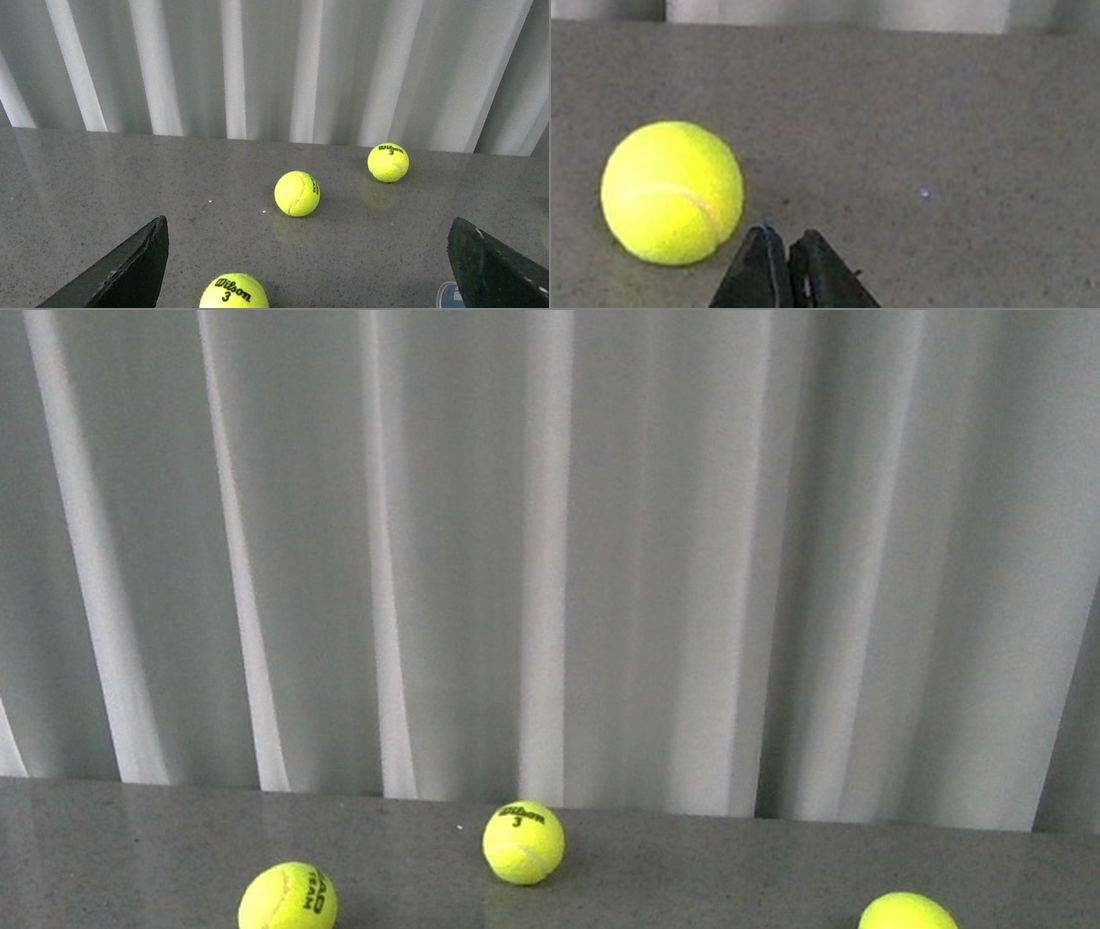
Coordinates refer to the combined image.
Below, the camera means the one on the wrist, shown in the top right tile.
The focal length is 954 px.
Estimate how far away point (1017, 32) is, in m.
0.67
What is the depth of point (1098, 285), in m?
0.45
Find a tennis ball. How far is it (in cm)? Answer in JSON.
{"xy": [669, 192], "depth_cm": 42.8}
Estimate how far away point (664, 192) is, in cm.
42.8
